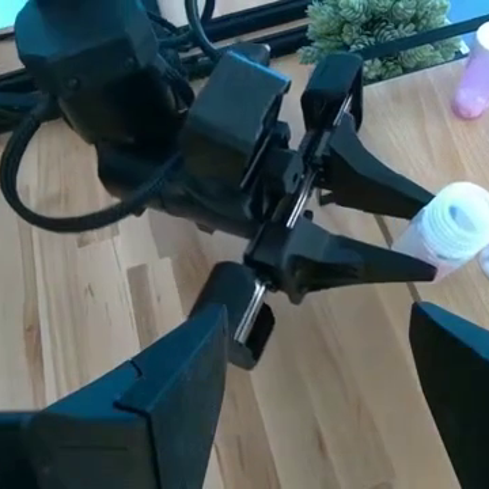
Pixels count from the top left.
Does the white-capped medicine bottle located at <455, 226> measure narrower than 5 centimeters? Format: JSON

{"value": true}

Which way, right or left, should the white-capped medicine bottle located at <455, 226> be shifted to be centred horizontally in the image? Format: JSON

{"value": "left"}

